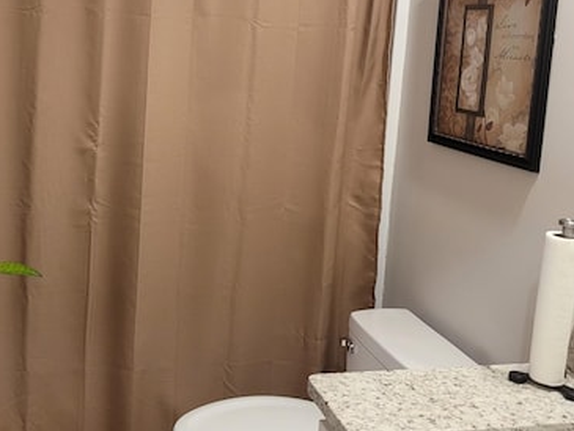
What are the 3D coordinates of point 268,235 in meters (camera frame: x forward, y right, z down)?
(2.27, -0.06, 0.06)

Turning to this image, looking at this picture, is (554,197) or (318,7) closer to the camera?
(554,197)

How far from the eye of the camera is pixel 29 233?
204 cm

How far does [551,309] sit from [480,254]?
0.46m

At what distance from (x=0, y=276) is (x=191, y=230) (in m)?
0.56

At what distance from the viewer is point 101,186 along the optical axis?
6.80 ft

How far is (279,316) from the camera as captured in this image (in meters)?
2.34

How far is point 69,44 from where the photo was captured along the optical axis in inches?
77.1

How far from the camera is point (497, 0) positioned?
1.79m

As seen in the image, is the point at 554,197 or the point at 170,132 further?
the point at 170,132

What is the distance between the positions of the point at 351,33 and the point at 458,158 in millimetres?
508

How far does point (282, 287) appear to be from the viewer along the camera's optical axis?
2326 mm

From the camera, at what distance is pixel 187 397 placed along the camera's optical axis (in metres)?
2.32

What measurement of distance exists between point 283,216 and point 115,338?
635 millimetres

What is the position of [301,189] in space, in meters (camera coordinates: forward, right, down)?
(2.27, 0.04, -0.08)

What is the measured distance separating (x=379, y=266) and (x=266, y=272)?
391 mm

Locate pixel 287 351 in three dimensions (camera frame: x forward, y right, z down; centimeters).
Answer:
(238, 0, 43)

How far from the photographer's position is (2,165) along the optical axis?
198cm

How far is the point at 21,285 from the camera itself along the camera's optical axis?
2080mm
